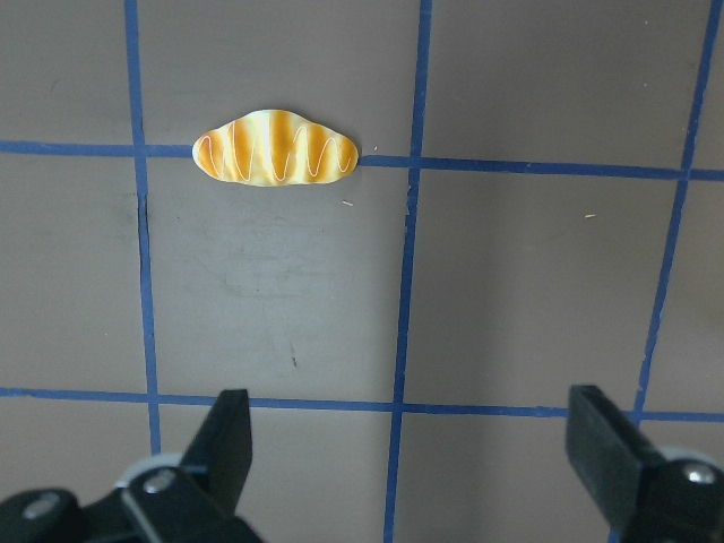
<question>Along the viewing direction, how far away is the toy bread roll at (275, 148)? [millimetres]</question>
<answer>Looks like 420 mm.</answer>
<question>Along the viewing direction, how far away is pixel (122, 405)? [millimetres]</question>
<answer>Looks like 515 mm.</answer>
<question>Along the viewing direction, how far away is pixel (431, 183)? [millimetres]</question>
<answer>Looks like 462 mm.</answer>
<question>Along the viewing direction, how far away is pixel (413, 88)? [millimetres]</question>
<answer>Looks like 441 mm.</answer>
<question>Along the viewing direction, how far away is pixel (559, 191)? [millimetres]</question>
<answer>Looks like 464 mm.</answer>
